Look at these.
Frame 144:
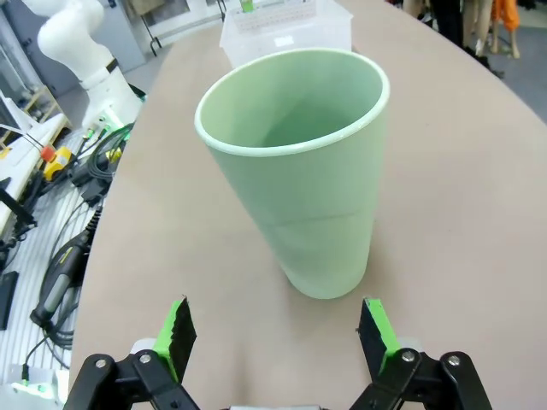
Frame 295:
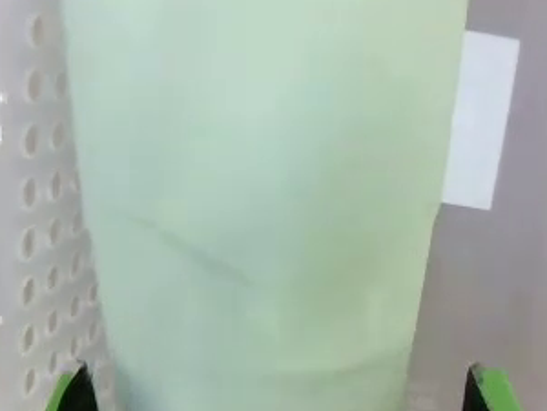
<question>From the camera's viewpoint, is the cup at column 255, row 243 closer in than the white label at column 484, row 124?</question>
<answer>yes</answer>
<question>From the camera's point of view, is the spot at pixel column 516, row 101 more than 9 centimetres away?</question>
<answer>yes</answer>
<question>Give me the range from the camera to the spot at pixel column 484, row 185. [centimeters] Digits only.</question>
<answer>19.6</answer>
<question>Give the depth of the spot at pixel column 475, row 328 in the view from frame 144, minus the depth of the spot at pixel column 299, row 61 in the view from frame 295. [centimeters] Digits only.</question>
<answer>9.4</answer>
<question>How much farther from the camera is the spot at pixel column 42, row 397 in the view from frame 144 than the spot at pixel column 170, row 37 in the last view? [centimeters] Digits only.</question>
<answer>22.2</answer>
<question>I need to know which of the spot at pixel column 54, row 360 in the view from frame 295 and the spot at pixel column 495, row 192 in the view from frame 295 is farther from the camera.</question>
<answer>spot at pixel column 495, row 192 in the view from frame 295</answer>
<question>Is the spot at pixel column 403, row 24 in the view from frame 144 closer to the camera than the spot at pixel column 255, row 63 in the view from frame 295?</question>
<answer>no</answer>
